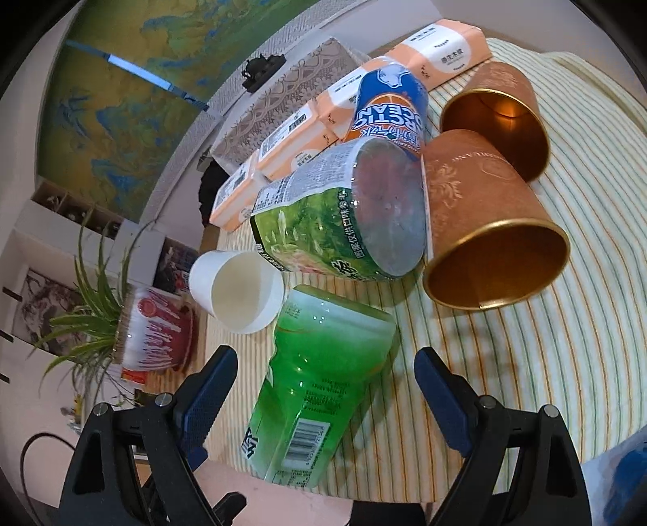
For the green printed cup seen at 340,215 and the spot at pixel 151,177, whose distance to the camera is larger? The spot at pixel 151,177.
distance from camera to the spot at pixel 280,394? 11.9 centimeters.
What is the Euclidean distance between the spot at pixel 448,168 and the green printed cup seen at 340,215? 5.8 centimeters.
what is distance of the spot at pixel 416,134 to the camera 13.8 centimeters.
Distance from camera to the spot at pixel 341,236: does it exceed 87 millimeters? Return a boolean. True
